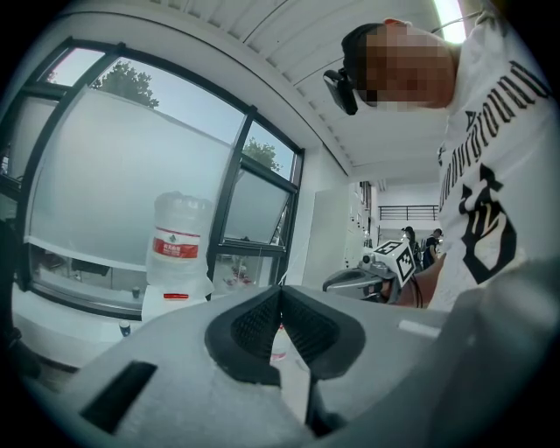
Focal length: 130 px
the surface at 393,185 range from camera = 5.889 metres
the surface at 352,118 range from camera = 1.373 metres
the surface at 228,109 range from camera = 1.106 metres
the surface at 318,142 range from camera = 1.705 metres
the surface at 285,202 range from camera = 1.744 metres
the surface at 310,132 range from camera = 1.554 metres
